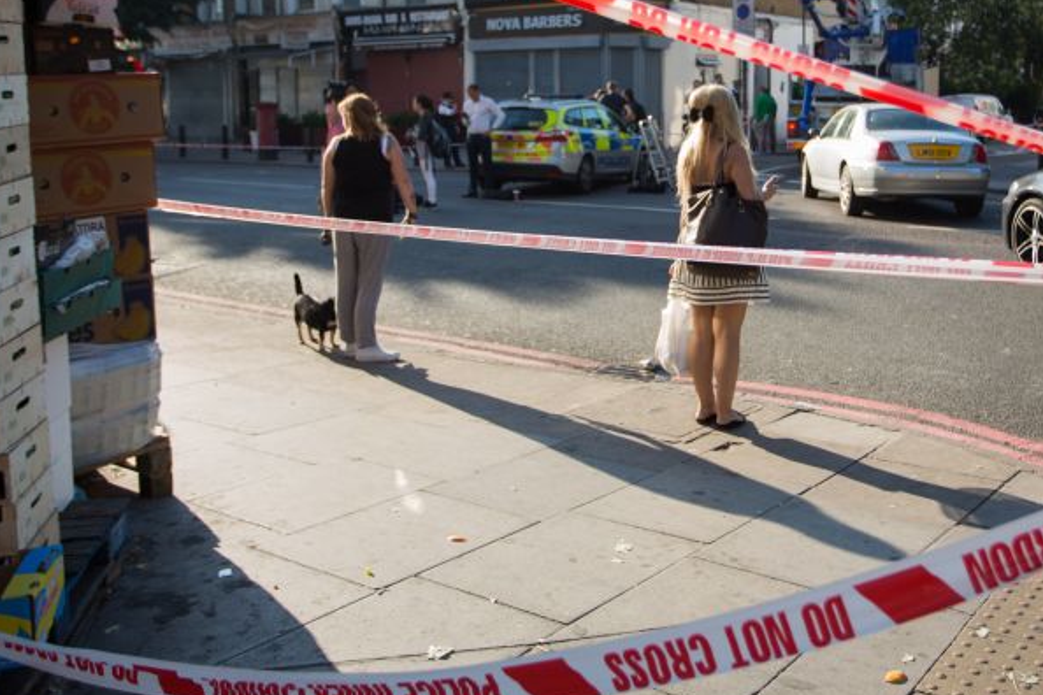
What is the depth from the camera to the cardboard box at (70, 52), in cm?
400.8
